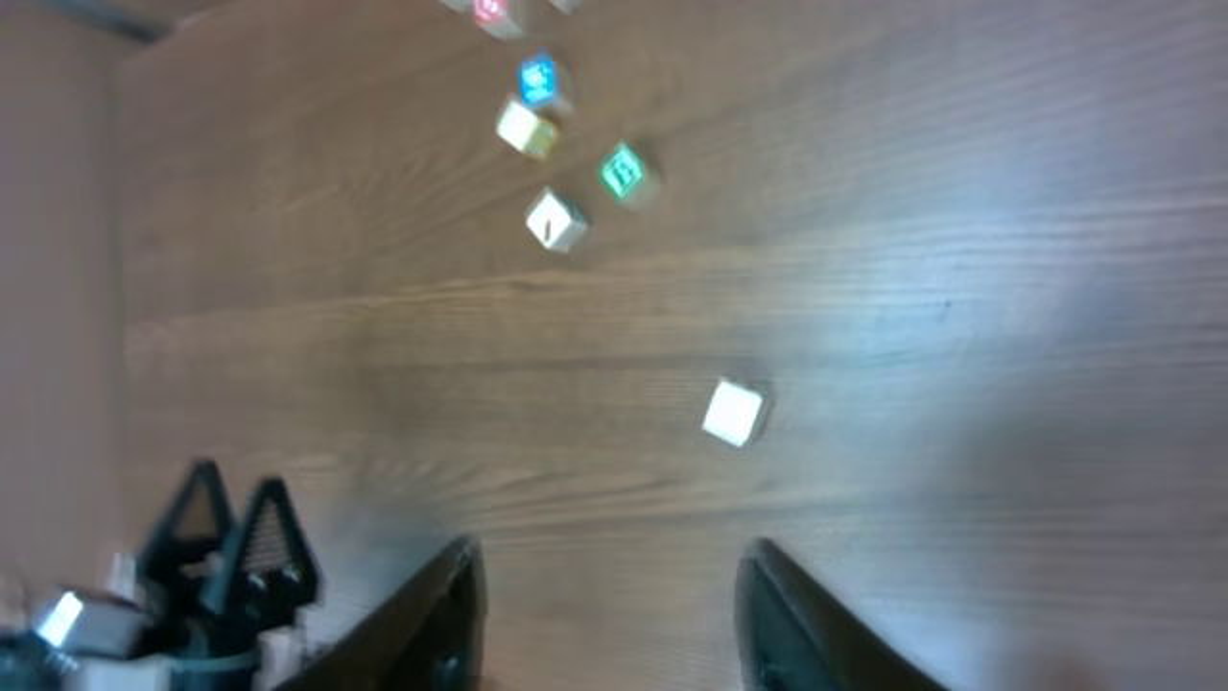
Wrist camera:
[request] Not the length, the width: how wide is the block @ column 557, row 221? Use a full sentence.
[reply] The real width of the block @ column 557, row 221 is roughly 4.3 centimetres.
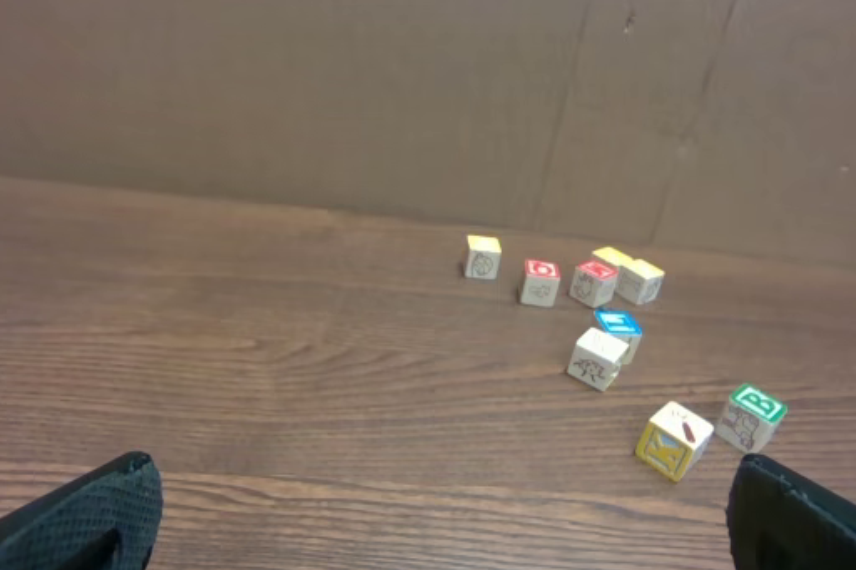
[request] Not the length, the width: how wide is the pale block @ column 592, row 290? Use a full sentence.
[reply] The real width of the pale block @ column 592, row 290 is roughly 3.7 centimetres.
